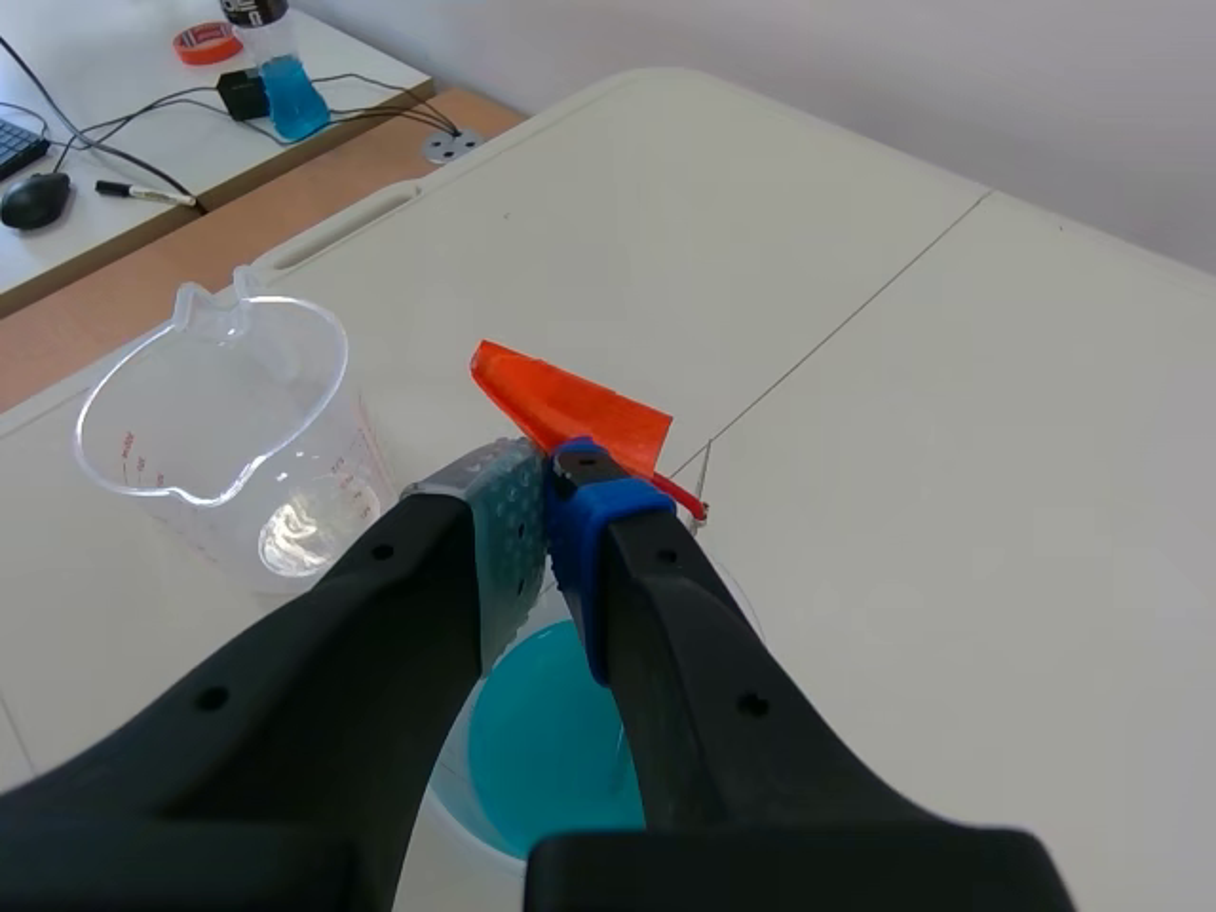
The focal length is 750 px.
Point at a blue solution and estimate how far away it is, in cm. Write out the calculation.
Pixel: (297, 105)
Endpoints: (271, 106), (311, 86)
Apparent span = sqrt((311 - 271)**2 + (106 - 86)**2) = 45 px
Real span ~ 5.5 cm
Depth = focal length * real span / apparent span = 750 * 5.5 / 45 = 91.7 cm
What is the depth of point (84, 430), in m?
0.25
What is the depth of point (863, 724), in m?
0.26
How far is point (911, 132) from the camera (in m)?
0.59
